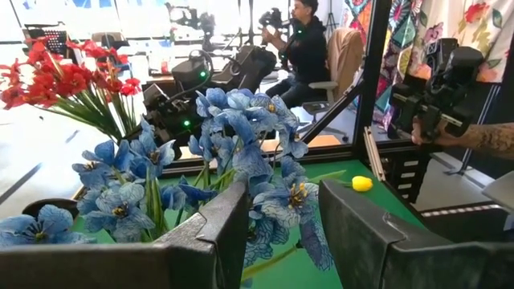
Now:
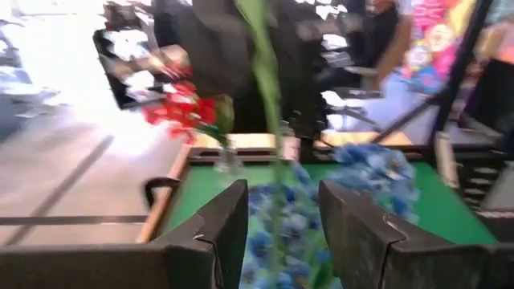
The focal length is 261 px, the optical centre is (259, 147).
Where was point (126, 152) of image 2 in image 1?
[48, 189]
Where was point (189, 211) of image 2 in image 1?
[88, 237]
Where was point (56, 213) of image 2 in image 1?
out of view
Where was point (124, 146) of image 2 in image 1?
[46, 182]
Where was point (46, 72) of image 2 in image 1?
out of view
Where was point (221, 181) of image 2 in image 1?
hidden
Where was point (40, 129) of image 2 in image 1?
out of view
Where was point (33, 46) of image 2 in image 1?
out of view
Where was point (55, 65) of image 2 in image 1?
out of view
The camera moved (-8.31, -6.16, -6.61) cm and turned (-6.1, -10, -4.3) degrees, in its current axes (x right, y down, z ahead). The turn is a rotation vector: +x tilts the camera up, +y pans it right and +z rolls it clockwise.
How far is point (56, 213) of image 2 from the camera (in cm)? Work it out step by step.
Same point in image 1: out of view, so can't triangulate
Estimated depth: about 180.6 cm
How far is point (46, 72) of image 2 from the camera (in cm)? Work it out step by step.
Same point in image 1: out of view, so can't triangulate
Estimated depth: about 353.4 cm
